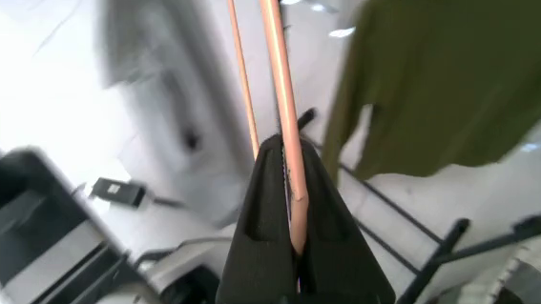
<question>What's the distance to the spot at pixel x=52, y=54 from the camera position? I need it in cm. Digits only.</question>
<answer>167.1</answer>
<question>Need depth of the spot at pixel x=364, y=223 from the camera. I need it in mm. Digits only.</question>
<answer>1161</answer>
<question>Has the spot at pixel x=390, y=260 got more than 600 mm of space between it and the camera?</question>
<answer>yes</answer>
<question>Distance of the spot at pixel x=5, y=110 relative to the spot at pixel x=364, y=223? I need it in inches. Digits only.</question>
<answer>70.7</answer>
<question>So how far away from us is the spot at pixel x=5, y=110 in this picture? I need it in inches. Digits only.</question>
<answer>58.5</answer>
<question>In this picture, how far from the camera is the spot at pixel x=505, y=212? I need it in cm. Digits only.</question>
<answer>114.2</answer>
